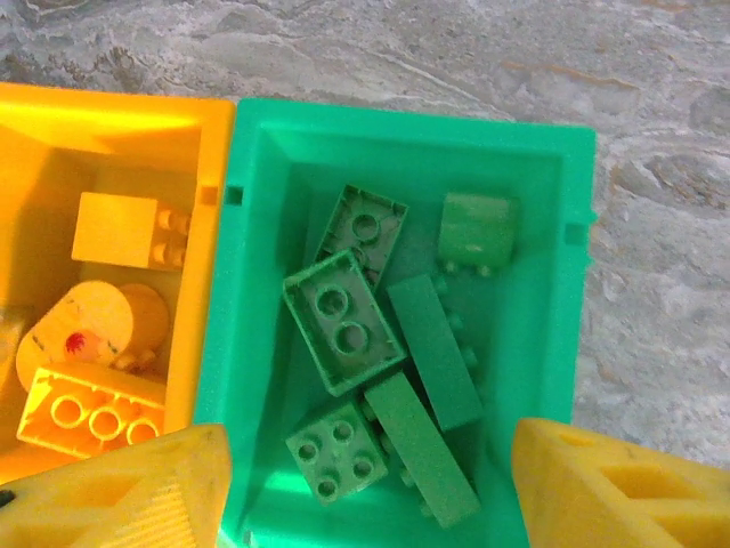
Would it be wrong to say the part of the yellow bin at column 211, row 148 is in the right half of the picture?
Yes

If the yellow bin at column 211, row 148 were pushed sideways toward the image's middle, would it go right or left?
Right

